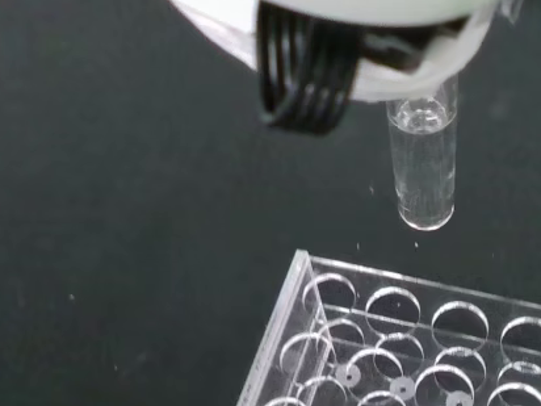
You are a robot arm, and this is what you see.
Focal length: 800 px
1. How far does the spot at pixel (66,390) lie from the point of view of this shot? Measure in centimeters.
Estimated at 36 centimeters.
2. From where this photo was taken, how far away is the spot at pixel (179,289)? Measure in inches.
Its depth is about 15 inches.
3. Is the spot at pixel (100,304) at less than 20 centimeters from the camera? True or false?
false
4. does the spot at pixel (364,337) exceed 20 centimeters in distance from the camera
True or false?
true
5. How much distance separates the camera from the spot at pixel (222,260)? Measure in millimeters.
It's 389 millimeters away.
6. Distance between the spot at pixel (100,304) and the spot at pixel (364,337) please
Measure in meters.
Looks like 0.13 meters.
